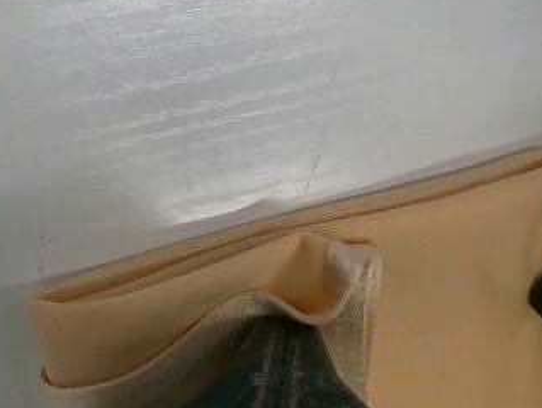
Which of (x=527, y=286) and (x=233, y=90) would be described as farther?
(x=527, y=286)

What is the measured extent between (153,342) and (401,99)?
0.252 ft

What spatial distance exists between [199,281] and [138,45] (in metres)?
0.05

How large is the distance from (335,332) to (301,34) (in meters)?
0.06

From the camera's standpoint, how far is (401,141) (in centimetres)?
15.6

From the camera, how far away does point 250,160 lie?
0.456 ft

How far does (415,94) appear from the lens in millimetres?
154

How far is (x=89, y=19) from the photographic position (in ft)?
0.39

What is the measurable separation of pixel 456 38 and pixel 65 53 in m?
0.09

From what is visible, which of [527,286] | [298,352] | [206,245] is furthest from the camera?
[527,286]

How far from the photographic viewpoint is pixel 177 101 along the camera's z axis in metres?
0.13

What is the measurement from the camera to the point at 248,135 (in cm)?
13.8

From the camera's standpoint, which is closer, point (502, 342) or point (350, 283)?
point (350, 283)

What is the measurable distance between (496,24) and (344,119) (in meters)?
0.05

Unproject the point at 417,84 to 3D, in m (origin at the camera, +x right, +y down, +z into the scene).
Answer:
(0.034, -0.027, 0.153)

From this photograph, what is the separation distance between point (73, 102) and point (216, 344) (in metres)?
0.05

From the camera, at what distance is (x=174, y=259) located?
0.439ft

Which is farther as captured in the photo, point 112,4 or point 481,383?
point 481,383

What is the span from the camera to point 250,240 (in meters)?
0.14

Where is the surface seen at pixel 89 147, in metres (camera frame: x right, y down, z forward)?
(-0.033, -0.010, 0.124)

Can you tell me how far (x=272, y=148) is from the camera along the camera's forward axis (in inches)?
5.55

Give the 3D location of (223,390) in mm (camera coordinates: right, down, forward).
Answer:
(-7, 28, 100)

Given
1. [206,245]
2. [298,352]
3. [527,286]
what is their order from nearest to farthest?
[298,352] < [206,245] < [527,286]
